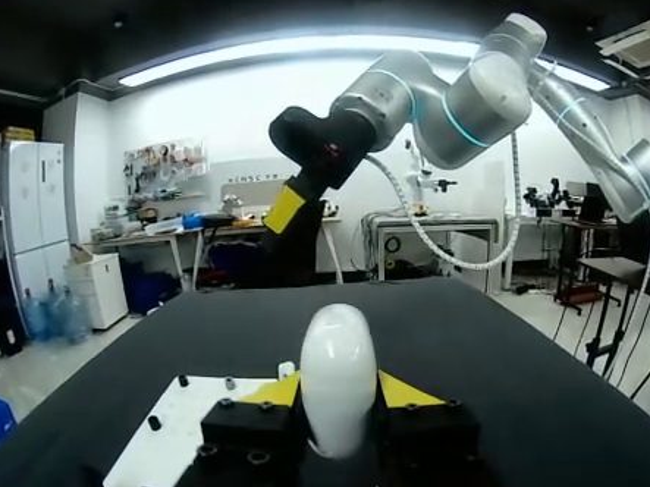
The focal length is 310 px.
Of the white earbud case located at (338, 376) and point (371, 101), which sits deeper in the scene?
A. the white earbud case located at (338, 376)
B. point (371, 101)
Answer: B
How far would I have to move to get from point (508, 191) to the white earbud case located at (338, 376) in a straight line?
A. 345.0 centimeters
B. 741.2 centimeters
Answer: A
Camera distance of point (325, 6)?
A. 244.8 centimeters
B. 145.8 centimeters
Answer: A
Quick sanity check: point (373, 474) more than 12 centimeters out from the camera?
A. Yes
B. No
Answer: A
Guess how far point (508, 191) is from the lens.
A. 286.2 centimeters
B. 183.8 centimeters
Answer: A
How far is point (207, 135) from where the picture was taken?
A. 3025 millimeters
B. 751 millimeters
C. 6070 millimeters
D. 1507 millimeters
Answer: A
